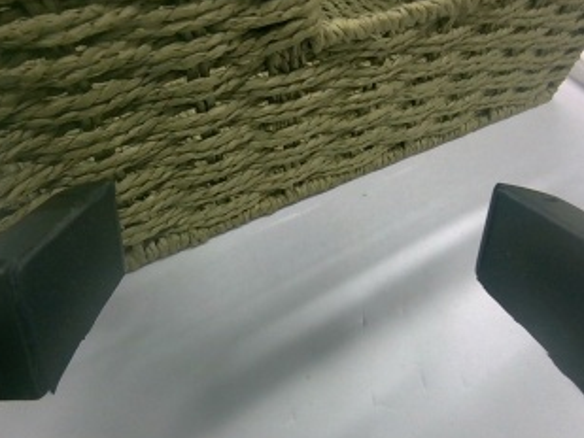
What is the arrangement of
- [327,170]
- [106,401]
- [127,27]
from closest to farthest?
[127,27] → [106,401] → [327,170]

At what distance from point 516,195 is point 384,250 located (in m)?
0.07

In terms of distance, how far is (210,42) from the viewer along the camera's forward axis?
92mm

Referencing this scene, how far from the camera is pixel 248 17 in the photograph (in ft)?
0.30

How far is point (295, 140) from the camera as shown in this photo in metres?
0.13

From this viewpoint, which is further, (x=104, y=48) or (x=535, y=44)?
(x=535, y=44)

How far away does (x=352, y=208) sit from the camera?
159 millimetres

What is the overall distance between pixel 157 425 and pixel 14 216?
64 millimetres

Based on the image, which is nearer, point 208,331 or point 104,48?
point 104,48

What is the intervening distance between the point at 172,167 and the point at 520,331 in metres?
0.12

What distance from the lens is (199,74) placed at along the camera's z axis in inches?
3.88

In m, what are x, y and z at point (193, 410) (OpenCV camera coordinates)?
(-0.026, 0.051, 0.107)

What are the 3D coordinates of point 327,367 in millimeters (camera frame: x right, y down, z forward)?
(10, 43, 118)

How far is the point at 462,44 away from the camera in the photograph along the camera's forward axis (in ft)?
0.48

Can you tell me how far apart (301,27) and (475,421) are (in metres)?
0.11

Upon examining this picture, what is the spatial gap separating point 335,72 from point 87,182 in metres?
0.07

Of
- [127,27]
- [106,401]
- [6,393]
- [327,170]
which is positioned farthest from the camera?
[327,170]

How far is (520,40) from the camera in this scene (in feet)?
0.54

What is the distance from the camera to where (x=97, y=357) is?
0.372 feet

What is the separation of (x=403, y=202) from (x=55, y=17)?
130 millimetres

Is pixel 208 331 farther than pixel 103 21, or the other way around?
pixel 208 331

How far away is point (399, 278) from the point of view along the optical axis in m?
0.14

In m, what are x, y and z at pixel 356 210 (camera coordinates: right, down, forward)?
(0.024, -0.003, 0.159)
